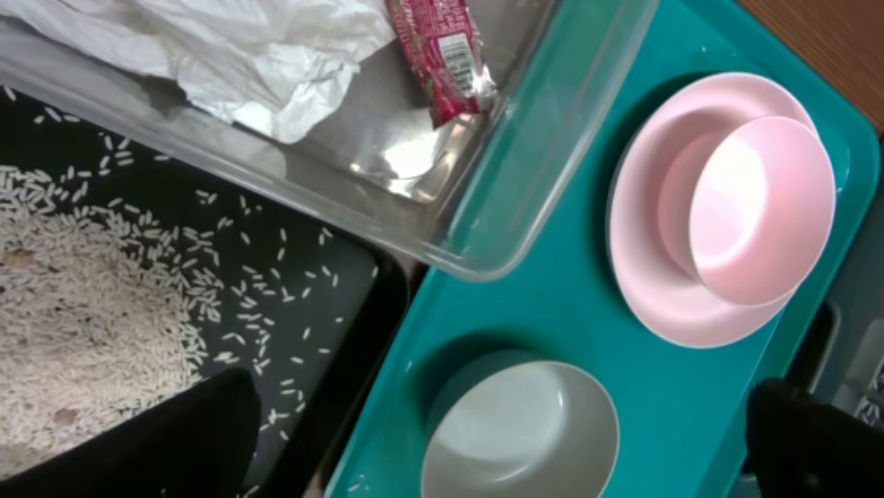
Input: How much left-right adjustment before the fingers are lined up with the black tray at (352, 311)?
A. 0.084 m to the right B. 0.084 m to the left
Output: B
Input: How far ahead of your fingertips is the black tray at (352, 311), counting only the way the gripper faces?
A. 0.158 m B. 0.224 m
Output: A
Input: Report the distance the teal tray at (552, 311) lies ahead of the fingertips along the gripper's heading.
A. 0.557 m B. 0.198 m C. 0.395 m D. 0.280 m
Output: B
Input: Tell me whether the teal tray at (552, 311) sits left of the fingers.
A. Yes B. No
Output: B
